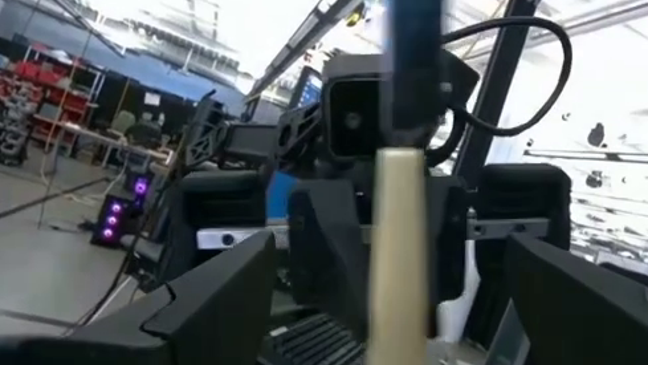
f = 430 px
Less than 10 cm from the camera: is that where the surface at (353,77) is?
no
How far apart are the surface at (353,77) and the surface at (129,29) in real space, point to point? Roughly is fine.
Somewhere around 5.59 m.
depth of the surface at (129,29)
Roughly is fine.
Around 5.03 m.
